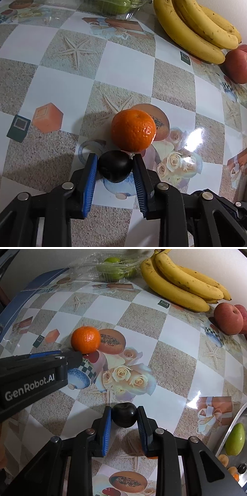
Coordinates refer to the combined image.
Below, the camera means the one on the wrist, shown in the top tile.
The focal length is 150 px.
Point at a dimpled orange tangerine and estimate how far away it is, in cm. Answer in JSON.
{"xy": [133, 130], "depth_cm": 11.8}
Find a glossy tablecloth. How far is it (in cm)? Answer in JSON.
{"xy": [17, 48], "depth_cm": 14.5}
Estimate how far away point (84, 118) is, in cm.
14.5
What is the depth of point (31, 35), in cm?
15.3
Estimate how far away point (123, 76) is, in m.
0.167
